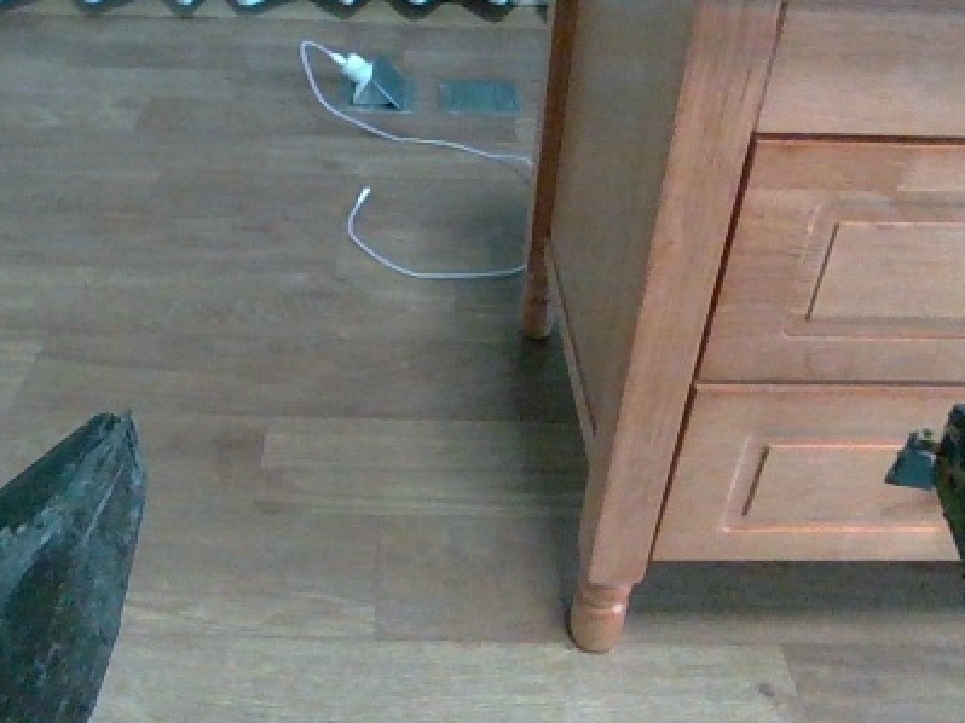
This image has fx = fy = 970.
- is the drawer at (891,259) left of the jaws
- no
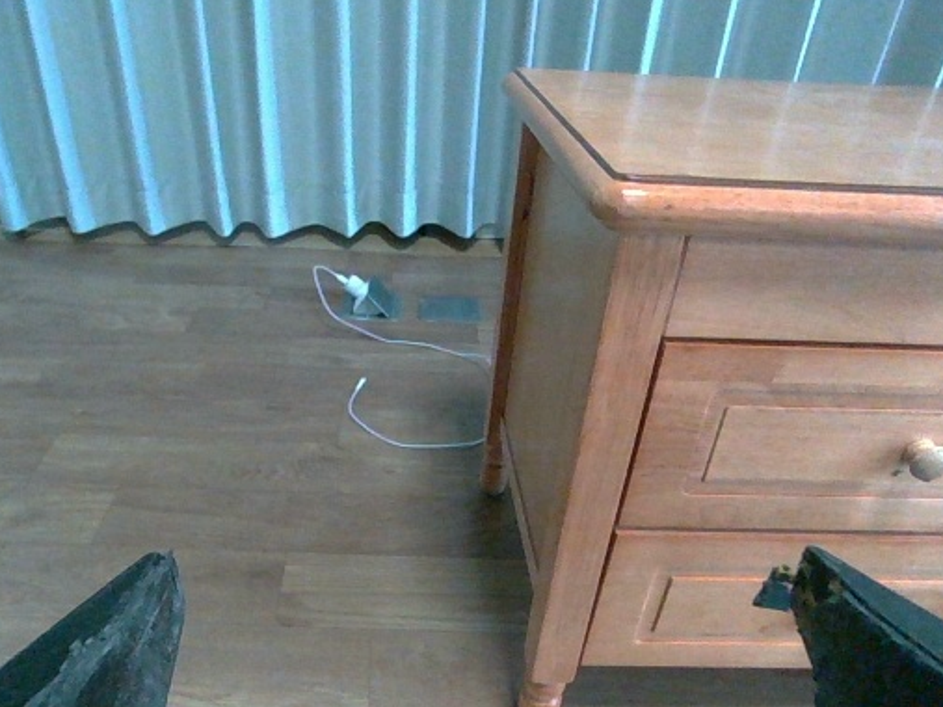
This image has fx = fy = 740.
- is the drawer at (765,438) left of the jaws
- no
